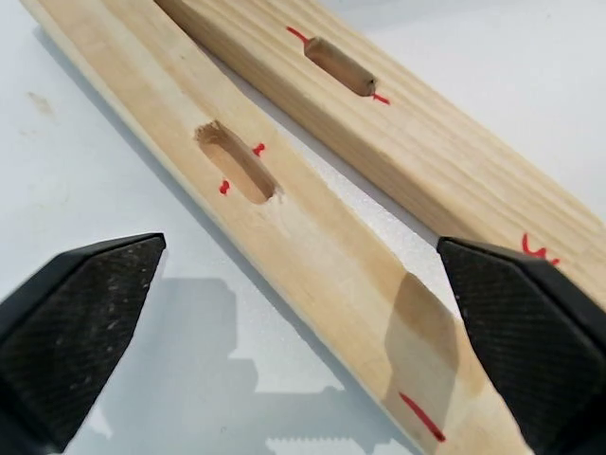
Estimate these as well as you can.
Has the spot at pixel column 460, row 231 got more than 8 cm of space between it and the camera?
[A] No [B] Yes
[B]
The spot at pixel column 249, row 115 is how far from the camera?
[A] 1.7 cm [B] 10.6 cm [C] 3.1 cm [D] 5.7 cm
[B]
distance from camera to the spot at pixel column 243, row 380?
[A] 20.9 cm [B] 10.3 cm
[B]
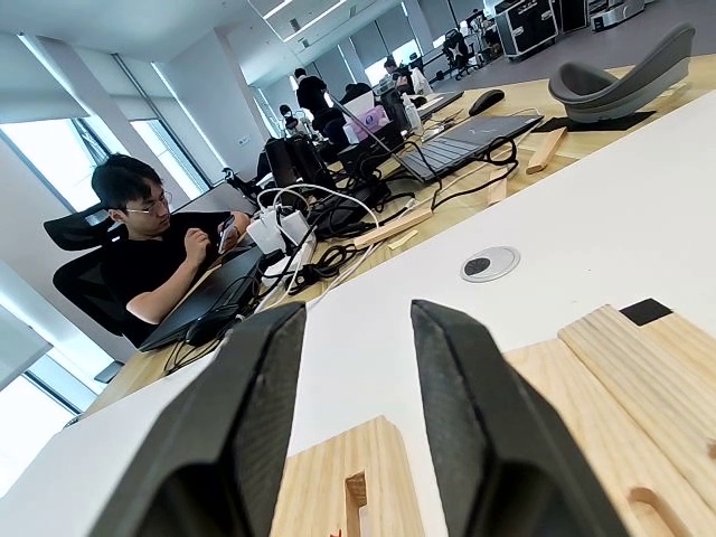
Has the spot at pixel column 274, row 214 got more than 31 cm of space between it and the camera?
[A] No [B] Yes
[B]
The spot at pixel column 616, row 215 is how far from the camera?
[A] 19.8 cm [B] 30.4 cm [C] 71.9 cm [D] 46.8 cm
[B]
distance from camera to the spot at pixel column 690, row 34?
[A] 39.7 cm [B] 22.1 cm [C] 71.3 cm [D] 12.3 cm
[A]
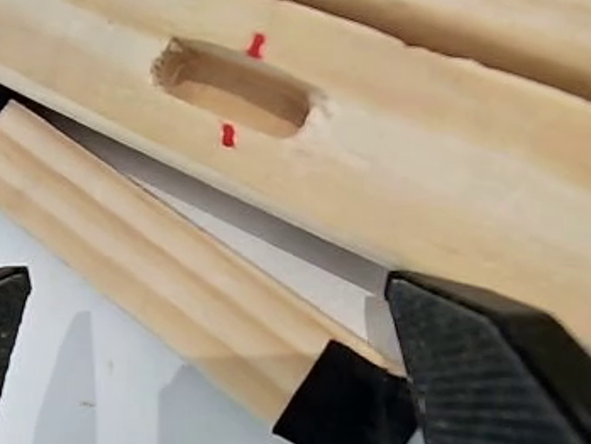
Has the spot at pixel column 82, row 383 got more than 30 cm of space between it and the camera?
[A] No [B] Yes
[A]
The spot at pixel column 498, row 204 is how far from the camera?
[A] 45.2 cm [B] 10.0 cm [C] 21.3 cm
[B]
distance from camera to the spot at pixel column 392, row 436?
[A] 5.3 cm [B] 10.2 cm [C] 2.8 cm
[B]
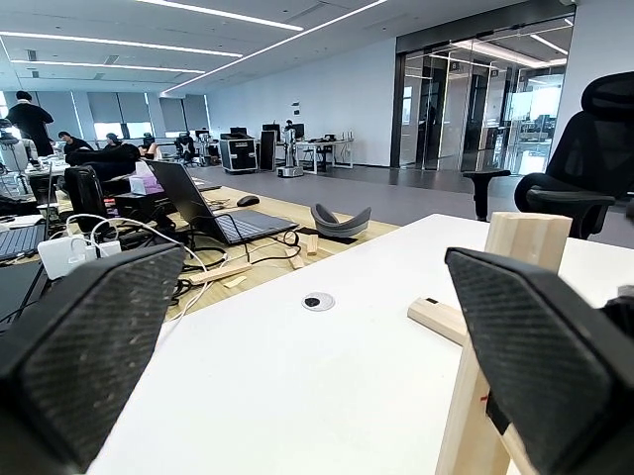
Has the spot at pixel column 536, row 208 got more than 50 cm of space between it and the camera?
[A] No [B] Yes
[B]
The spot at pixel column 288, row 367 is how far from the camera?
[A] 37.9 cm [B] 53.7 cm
[A]
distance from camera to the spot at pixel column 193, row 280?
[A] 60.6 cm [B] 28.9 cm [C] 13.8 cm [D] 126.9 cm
[A]
